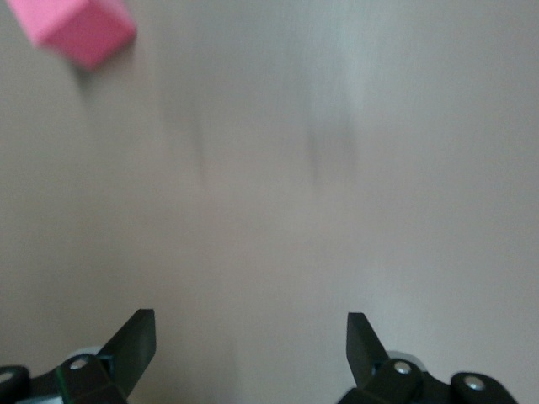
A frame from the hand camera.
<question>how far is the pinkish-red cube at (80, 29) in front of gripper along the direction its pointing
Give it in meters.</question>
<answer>About 0.103 meters</answer>
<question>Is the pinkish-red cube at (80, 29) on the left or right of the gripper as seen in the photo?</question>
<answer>Left</answer>
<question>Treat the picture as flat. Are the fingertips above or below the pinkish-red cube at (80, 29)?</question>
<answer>Below</answer>
